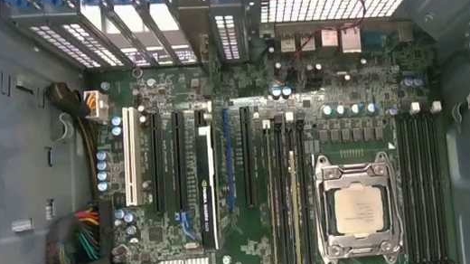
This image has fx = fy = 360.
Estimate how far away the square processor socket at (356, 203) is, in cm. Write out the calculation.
Real span ≈ 8.4 cm
Edge pixels: (353, 163), (362, 256)
Apparent span = √((362 − 353)² + (256 − 163)²) = 93 px
Depth = focal length × real span ÷ apparent span = 360 × 8.4 ÷ 93 = 32.5 cm
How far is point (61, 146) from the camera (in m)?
0.281
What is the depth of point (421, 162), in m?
0.335
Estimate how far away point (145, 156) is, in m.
0.324
